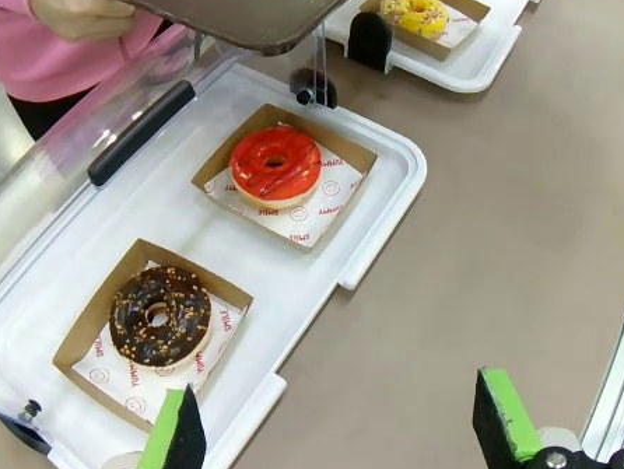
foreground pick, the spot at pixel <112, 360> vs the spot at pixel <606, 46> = The spot at pixel <112, 360>
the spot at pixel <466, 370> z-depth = 16.8 in
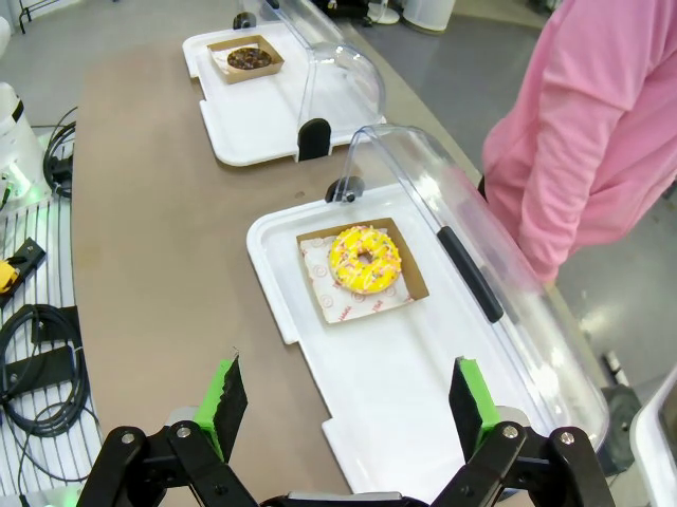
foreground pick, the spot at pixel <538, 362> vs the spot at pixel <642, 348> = The spot at pixel <538, 362>
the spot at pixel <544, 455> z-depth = 3.3 in
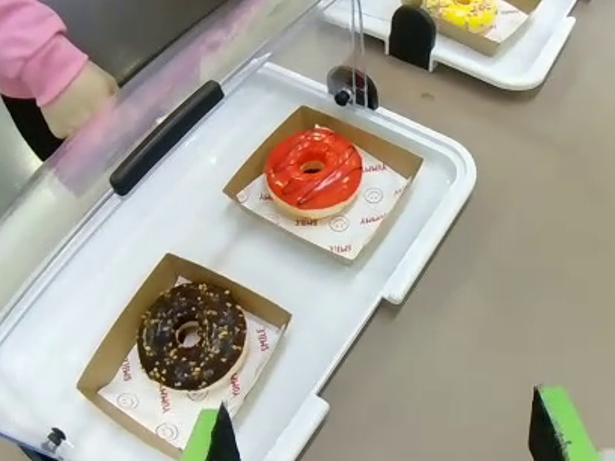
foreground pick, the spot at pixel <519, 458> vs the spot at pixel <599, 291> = The spot at pixel <519, 458>
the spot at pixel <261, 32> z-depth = 14.9 in
